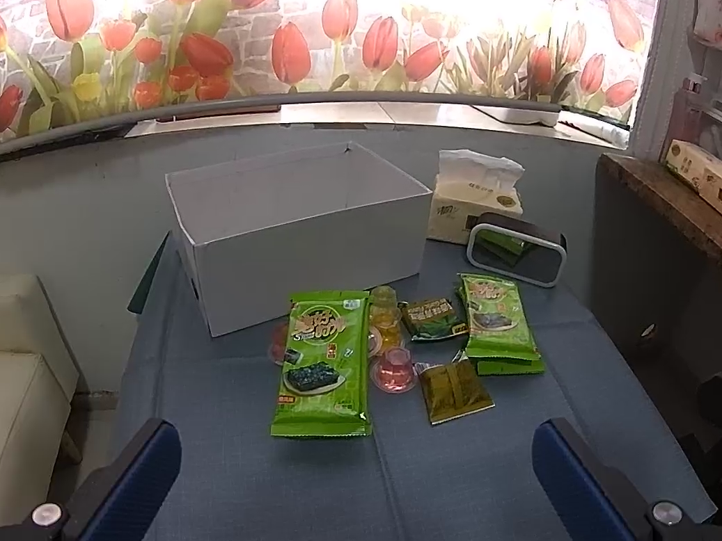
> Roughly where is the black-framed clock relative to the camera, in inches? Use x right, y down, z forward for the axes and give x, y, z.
(8.4, -2.5, 21.9)
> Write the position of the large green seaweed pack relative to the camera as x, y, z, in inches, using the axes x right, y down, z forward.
(-1.2, 2.3, 14.9)
